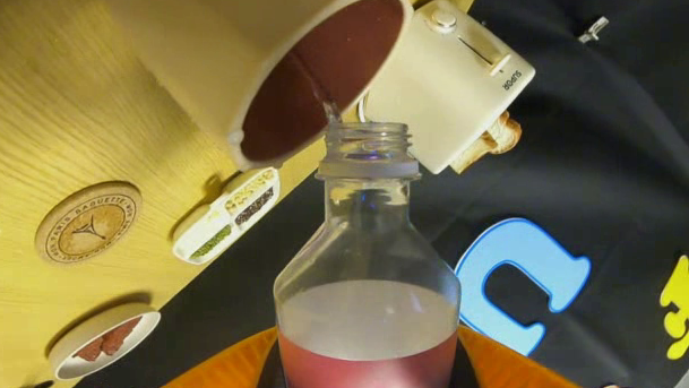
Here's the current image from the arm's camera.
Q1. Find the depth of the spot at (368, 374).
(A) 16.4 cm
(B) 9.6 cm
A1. B

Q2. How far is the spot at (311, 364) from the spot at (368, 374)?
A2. 1.8 cm

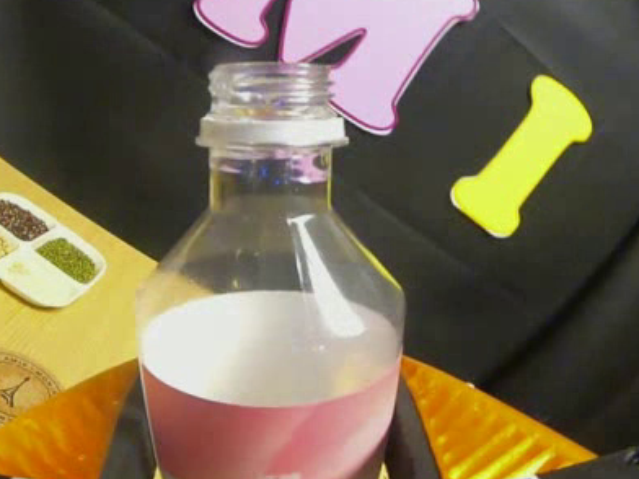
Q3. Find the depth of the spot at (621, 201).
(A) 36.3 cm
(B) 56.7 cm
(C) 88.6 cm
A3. C

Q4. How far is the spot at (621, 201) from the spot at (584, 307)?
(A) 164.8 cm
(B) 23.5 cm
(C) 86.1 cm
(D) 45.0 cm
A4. B

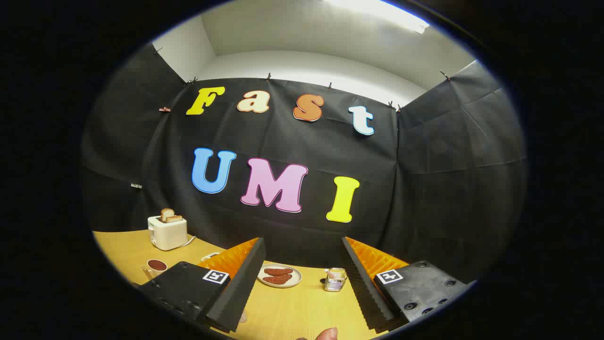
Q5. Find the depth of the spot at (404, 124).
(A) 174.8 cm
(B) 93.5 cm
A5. B

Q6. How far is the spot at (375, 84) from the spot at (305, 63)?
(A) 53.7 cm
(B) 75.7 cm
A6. B

